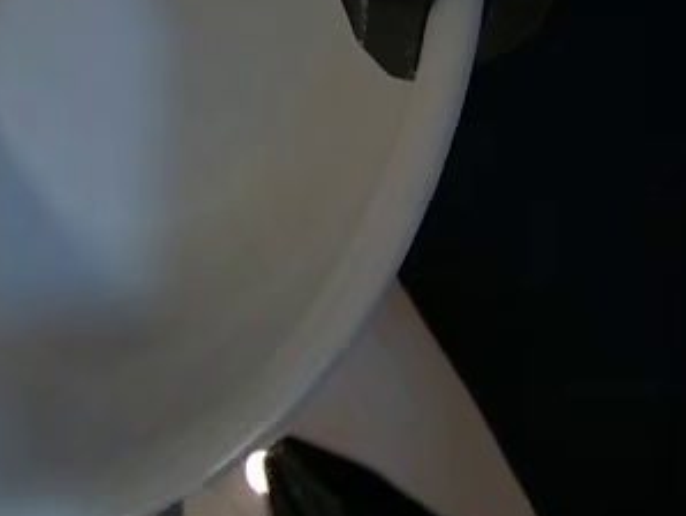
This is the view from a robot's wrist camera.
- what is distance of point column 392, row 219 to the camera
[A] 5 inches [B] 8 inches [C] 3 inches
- C
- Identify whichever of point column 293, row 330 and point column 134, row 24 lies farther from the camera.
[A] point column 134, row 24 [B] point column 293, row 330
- A
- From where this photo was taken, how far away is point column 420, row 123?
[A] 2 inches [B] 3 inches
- B
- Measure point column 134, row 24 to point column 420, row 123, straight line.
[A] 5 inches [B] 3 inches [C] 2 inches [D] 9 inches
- B
